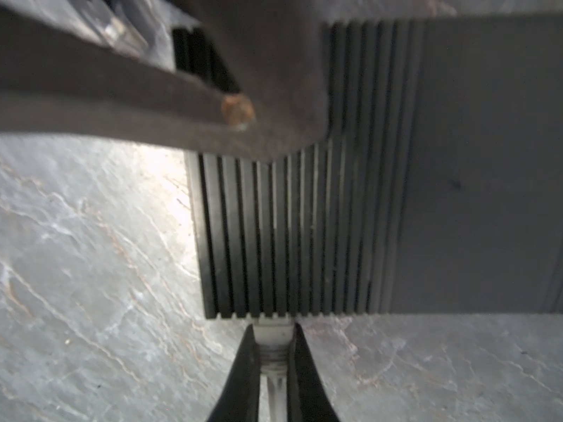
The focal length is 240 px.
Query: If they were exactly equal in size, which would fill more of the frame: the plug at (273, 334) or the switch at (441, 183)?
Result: the switch
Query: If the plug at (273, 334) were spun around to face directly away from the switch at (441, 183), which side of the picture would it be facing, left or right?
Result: left
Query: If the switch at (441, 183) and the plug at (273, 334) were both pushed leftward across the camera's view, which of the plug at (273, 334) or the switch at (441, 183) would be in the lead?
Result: the plug
